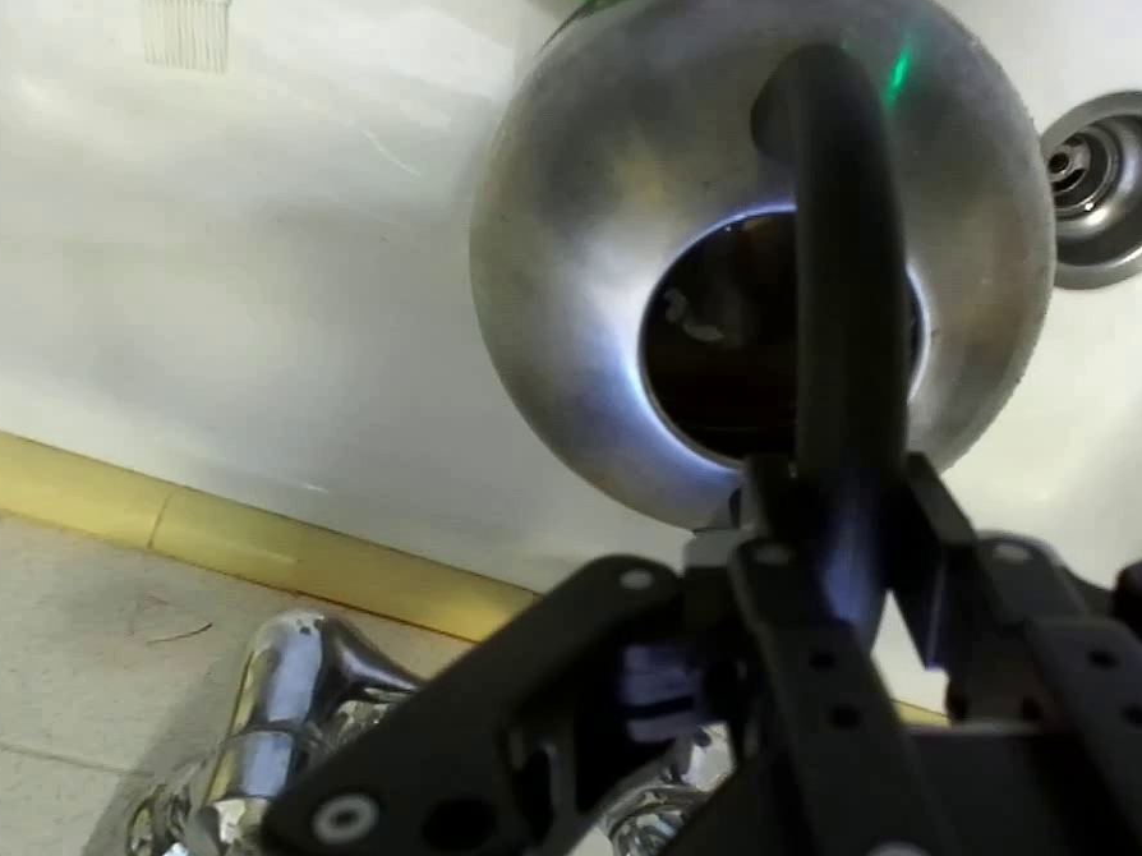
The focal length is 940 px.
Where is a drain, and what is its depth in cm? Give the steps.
Pixel: (1132, 193)
Endpoints: (1119, 92), (1137, 273)
Span in pixels = √((1137 − 1119)² + (273 − 92)²) = 182 px
Actual span ≈ 10.2 cm
Depth = focal length × actual span / span in pixels = 940 × 10.2 / 182 = 52.7 cm
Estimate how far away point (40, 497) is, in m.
0.354
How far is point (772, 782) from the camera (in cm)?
8.7
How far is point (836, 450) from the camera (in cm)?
14.5
